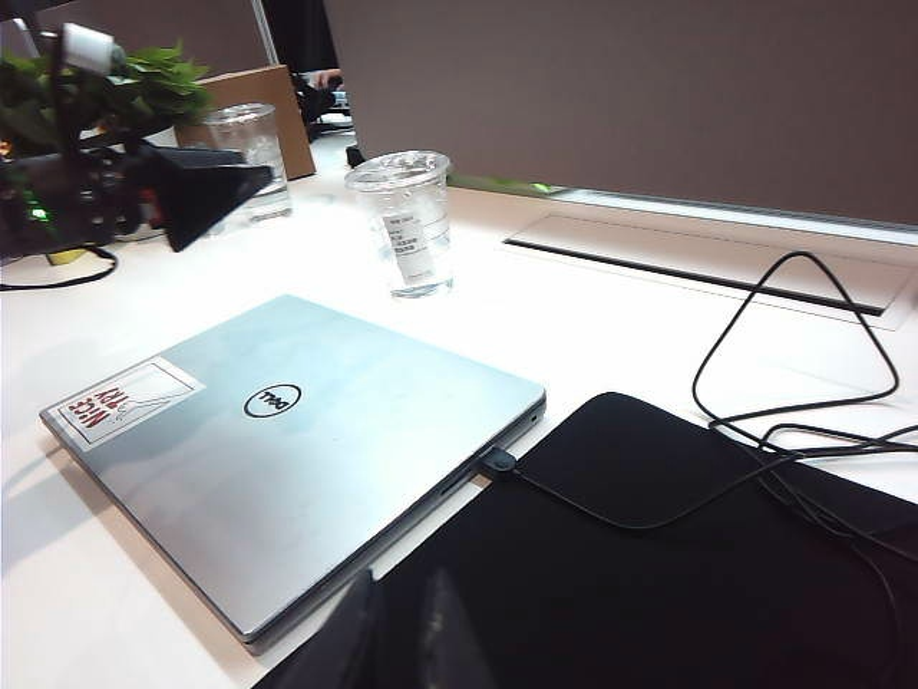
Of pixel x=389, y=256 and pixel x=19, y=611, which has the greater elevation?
The one that's higher is pixel x=389, y=256.
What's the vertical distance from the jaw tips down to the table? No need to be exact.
The fingertips are 7 inches off the table.
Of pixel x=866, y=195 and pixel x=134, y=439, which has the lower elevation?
The one that's lower is pixel x=134, y=439.
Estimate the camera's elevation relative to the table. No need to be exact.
The camera is 10 inches above the table.
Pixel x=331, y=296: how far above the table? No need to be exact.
Pixel x=331, y=296 is 0 inches above the table.
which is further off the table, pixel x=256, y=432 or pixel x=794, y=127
Of pixel x=256, y=432 and pixel x=794, y=127, pixel x=794, y=127 is higher.
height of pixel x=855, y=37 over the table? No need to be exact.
Measured up from the table, pixel x=855, y=37 is at 7 inches.
